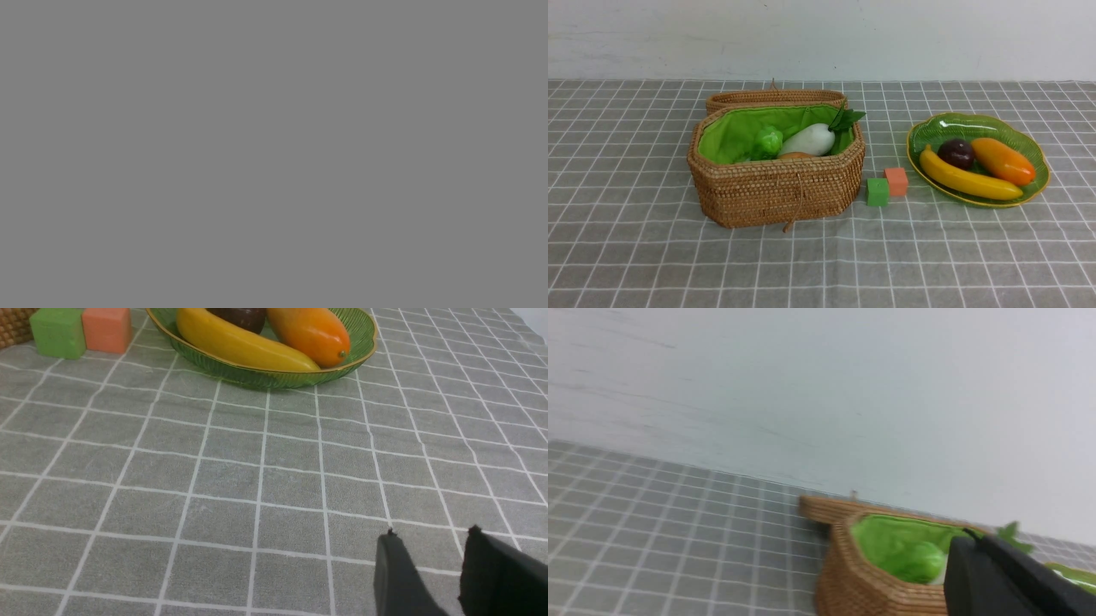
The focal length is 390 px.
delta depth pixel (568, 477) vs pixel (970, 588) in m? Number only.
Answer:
0.526
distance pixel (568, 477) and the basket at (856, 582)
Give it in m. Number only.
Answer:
0.497
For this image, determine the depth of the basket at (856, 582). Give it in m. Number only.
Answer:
0.397
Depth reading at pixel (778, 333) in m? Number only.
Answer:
0.627
